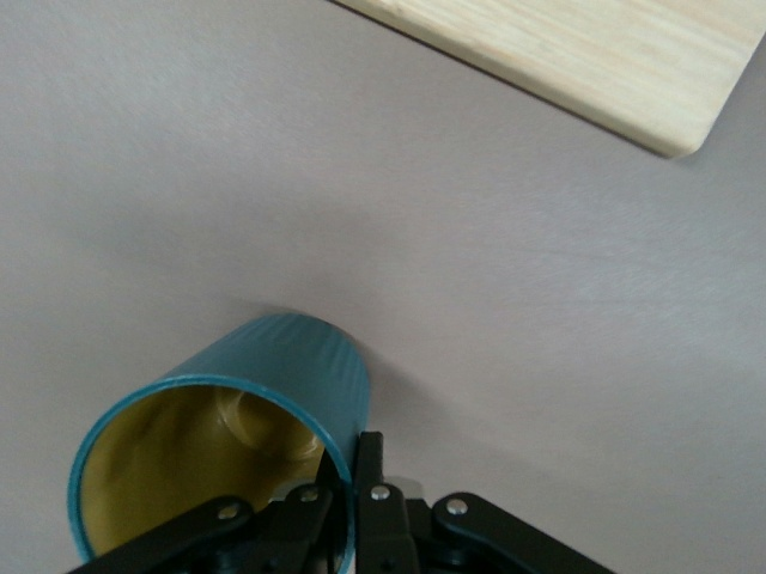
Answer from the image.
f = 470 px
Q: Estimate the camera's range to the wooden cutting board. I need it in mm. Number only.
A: 179
